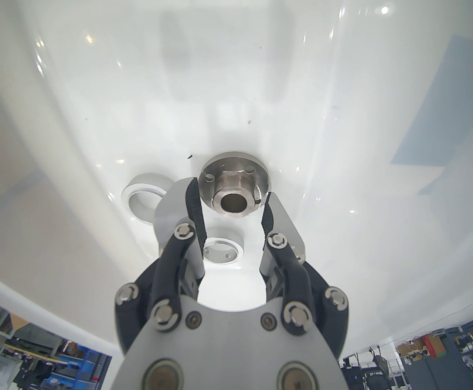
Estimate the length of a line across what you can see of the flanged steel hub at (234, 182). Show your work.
Real size ≈ 4.7 cm
Edges: (228, 152), (241, 217)
Size in the image = √((241 - 228)² + (217 - 152)²) = 66 px
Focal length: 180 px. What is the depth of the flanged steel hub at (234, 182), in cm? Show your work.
Depth = focal length × real size / size in the image = 180 × 4.7 / 66 = 12.8 cm
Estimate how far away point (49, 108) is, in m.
0.112
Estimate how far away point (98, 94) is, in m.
0.106
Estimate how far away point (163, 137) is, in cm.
12.1
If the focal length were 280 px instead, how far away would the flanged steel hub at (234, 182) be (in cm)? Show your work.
Depth = focal length × real size / size in the image = 280 × 4.7 / 66 = 19.9 cm
